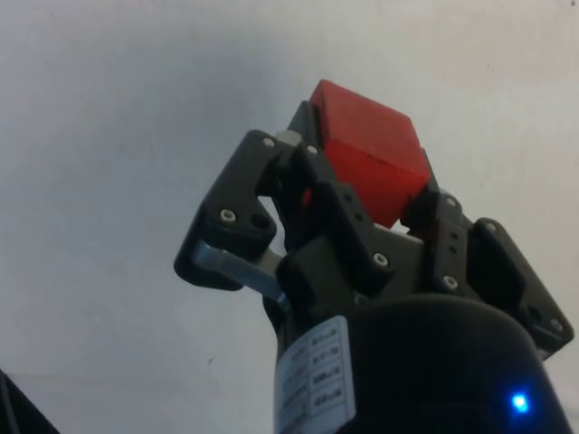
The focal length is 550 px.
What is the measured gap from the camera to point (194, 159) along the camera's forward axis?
0.433m

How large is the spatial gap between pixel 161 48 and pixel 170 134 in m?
0.068

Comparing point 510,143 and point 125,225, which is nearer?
point 510,143

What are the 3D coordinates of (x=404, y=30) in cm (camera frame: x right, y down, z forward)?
(7.6, -13.2, 37.2)

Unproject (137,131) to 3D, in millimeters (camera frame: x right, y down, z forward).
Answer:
(-115, -71, 412)

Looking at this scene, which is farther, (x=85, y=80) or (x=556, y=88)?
(x=556, y=88)

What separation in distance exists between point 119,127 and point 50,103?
0.049 metres

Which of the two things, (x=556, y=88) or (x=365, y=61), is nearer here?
(x=365, y=61)

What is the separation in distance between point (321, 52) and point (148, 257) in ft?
0.809

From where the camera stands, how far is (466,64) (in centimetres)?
39.3

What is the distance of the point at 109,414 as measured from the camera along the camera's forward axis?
0.697m

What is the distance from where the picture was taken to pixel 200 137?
42.0 cm

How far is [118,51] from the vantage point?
369mm

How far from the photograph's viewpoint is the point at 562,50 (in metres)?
0.390

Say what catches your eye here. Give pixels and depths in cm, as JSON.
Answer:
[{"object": "red cube", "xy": [371, 163], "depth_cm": 20.9}]

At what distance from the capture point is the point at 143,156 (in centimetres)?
42.9

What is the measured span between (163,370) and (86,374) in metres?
0.086

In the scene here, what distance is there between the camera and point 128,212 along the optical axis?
0.467 m
